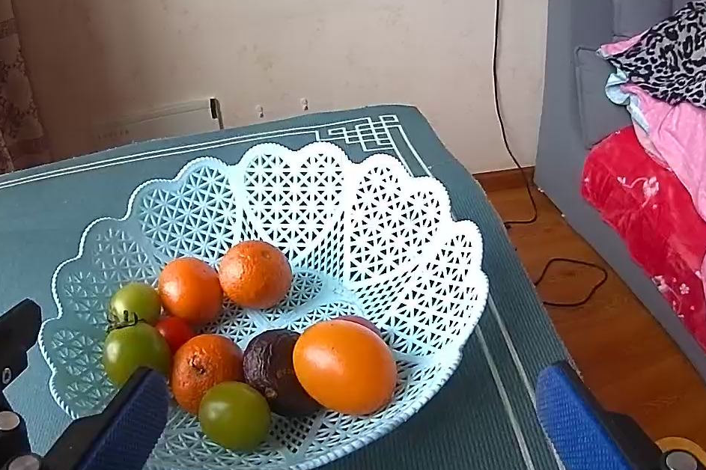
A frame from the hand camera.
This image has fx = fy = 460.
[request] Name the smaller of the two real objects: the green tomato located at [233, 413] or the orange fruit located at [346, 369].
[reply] The green tomato
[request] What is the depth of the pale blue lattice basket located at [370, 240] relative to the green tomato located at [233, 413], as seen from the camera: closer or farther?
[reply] Farther
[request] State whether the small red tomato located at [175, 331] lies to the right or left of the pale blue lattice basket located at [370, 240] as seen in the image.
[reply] Left
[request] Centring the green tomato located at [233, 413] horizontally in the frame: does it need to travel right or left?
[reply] Right
